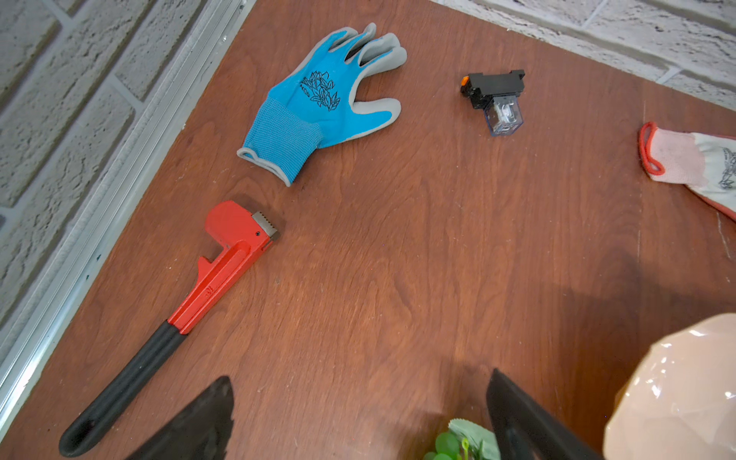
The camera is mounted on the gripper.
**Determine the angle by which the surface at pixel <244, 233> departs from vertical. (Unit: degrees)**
88

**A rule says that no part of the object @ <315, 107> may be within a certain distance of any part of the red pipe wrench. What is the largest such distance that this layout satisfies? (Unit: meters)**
0.038

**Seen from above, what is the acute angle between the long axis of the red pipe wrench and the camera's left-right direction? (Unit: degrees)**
51

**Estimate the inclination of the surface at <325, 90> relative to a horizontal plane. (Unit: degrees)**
12

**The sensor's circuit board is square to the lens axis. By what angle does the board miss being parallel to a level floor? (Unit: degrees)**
18

